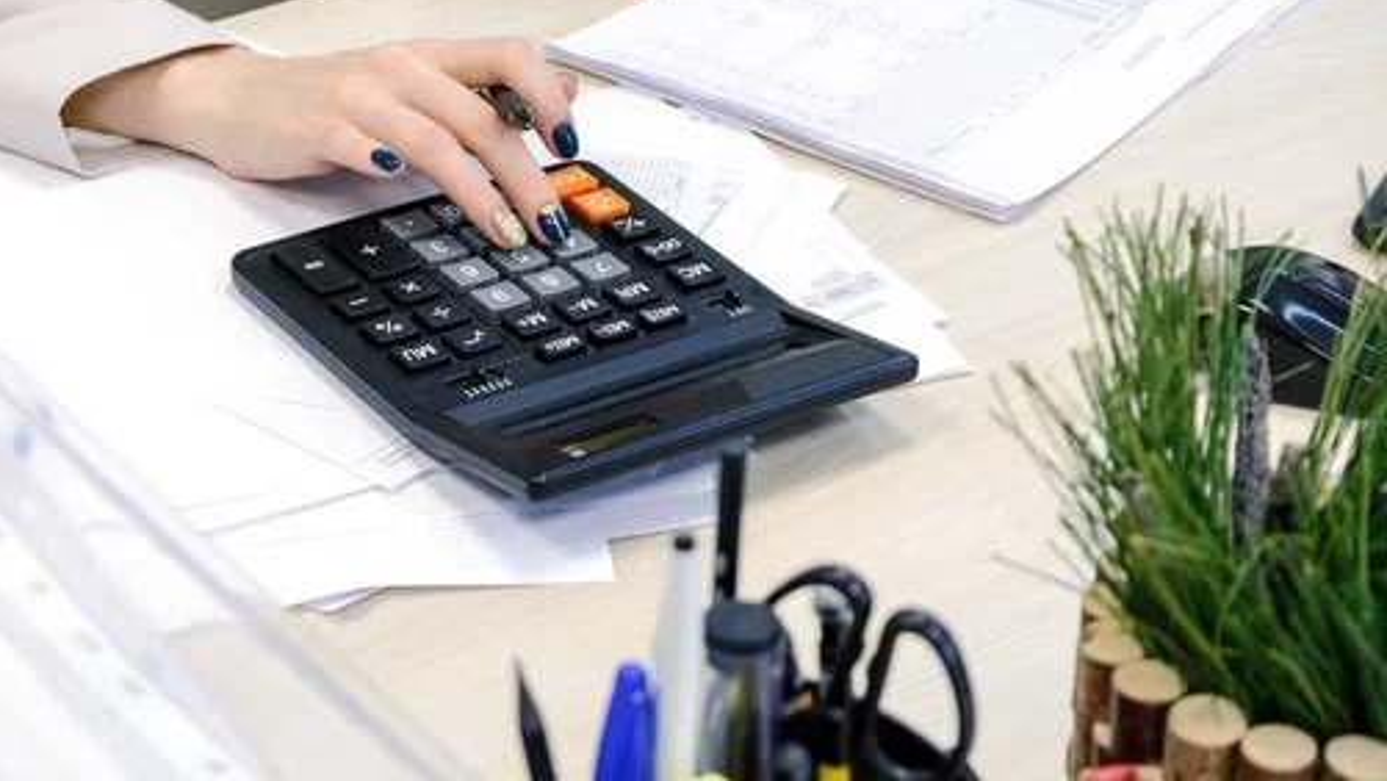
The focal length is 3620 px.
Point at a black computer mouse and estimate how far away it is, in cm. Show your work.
Location: (1299, 317)
Opposite edges: (1283, 247), (1321, 400)
Apparent size = sqrt((1321 - 1283)^2 + (400 - 247)^2) = 158 px
True size: about 5.5 cm
Distance from the camera = focal length * true size / apparent size = 3620 * 5.5 / 158 = 126.0 cm
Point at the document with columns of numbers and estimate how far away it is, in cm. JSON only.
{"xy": [973, 15], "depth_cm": 153.0}
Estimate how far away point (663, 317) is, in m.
1.268
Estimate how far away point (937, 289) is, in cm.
134.7
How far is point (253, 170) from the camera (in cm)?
139.9
